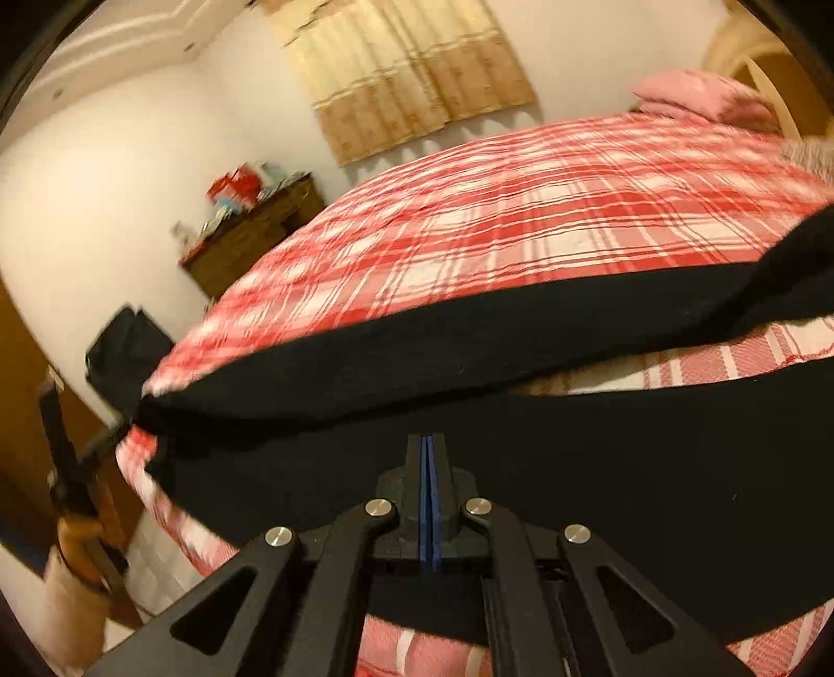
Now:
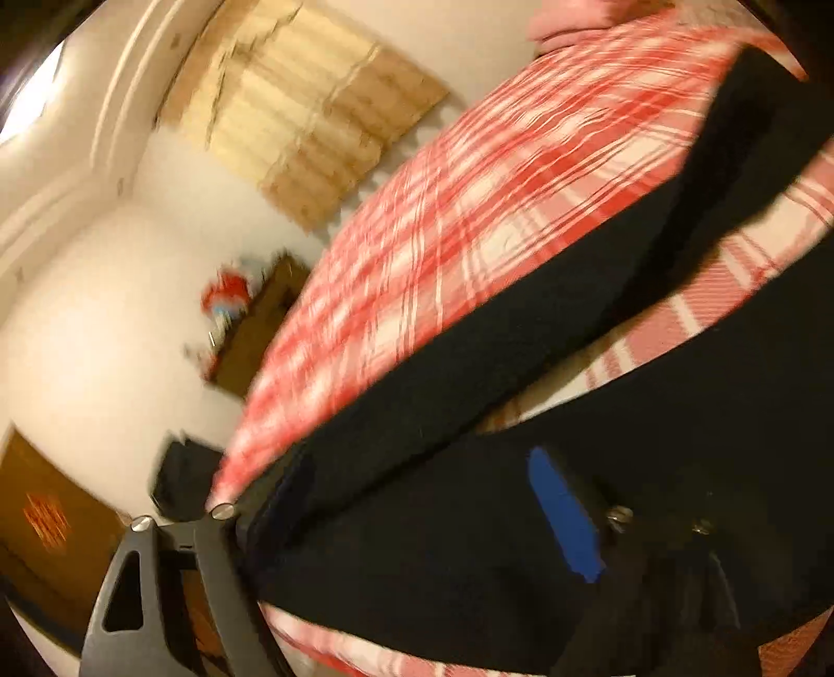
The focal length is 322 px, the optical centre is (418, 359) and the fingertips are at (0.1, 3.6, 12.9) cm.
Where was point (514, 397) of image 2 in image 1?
[564, 372]
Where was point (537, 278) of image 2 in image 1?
[612, 283]
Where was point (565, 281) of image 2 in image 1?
[638, 296]
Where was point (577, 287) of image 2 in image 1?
[648, 305]
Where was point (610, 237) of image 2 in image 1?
[691, 280]
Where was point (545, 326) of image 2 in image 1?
[614, 323]
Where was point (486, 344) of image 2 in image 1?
[552, 317]
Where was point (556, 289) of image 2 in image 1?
[631, 299]
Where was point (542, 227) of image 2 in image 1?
[614, 247]
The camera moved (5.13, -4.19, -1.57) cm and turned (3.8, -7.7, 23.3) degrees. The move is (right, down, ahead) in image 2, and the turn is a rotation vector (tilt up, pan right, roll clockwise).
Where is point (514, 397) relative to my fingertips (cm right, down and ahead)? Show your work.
Match in image 1: (564, 372)
Lens distortion: too large to triangulate
Depth by eye ~ 17.5 cm
Right of the camera ~ 5.4 cm
Down from the camera ~ 2.2 cm
From the fingertips = (right, down, depth) - fingertips = (5.4, 2.2, 17.5) - (0.1, 3.6, 12.9) = (5.3, -1.4, 4.6) cm
Between the fingers? no
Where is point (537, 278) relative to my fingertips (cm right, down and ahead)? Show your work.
Match in image 1: (612, 283)
Lens distortion: too large to triangulate
Depth by eye ~ 19.3 cm
Right of the camera ~ 7.7 cm
Down from the camera ~ -5.2 cm
From the fingertips = (right, down, depth) - fingertips = (7.7, -5.2, 19.3) - (0.1, 3.6, 12.9) = (7.6, -8.8, 6.4) cm
Between the fingers? no
